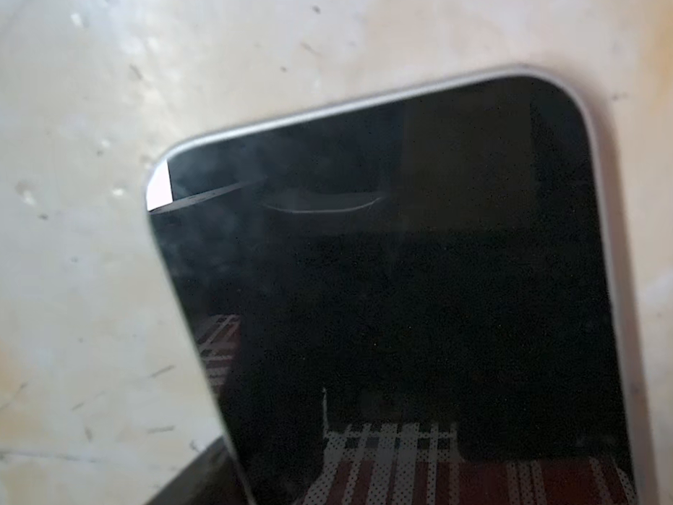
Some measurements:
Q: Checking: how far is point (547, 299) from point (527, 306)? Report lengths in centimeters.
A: 0.4 cm
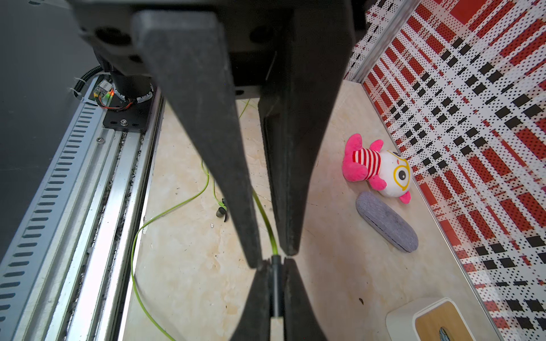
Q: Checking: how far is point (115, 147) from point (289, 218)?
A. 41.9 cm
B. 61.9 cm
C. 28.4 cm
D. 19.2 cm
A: A.
